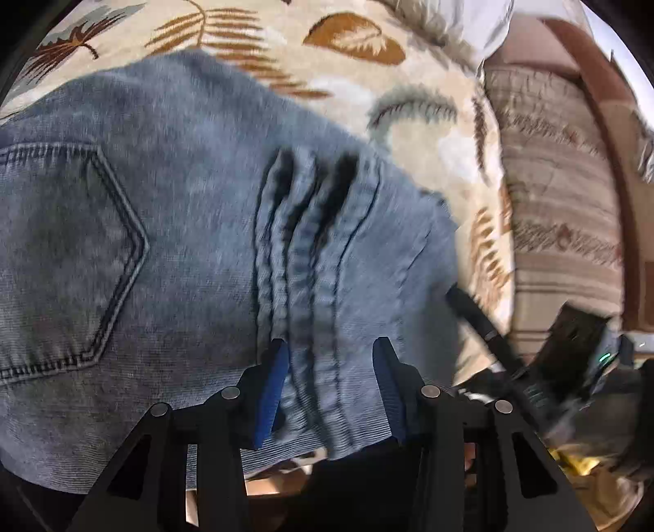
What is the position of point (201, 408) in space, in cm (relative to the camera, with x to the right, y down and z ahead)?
(-4.2, 4.4, 7.1)

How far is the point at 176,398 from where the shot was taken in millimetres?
96

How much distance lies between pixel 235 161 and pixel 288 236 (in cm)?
4.9

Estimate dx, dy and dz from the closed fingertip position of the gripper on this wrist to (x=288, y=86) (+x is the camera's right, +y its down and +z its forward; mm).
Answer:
(-31, -181, 26)

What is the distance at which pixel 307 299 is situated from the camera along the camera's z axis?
0.133 meters

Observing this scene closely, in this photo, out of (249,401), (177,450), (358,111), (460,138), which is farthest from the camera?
(460,138)

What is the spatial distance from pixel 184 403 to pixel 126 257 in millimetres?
73

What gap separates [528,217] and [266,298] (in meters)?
0.451

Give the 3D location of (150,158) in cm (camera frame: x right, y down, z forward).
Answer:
(-8.4, -5.6, 9.1)

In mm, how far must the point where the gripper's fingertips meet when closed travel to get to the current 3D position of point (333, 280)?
34

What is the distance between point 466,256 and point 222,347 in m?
0.256

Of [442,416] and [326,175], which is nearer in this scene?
[442,416]

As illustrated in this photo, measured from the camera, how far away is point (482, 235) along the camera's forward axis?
290 mm

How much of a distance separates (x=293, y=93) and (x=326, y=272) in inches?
5.57

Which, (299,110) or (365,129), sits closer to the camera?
(299,110)

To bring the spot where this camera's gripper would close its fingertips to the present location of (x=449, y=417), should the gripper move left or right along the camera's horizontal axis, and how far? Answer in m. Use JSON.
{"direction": "right", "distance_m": 0.037}

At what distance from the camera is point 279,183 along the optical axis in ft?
0.420

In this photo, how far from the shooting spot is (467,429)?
63 mm

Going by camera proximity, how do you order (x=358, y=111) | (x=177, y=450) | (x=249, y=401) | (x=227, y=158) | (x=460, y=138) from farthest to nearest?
1. (x=460, y=138)
2. (x=358, y=111)
3. (x=227, y=158)
4. (x=249, y=401)
5. (x=177, y=450)

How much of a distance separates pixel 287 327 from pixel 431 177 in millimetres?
215

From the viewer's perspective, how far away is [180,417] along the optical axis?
0.067 meters

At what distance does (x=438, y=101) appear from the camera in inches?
11.08

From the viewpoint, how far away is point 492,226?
31.3 cm

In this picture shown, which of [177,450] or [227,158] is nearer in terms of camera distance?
[177,450]

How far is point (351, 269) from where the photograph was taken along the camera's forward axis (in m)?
0.142

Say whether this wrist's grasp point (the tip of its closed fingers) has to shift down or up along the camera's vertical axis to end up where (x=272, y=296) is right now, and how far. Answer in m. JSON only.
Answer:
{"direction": "up", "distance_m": 0.025}

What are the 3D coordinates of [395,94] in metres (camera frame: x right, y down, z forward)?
(0.074, -0.203, 0.227)
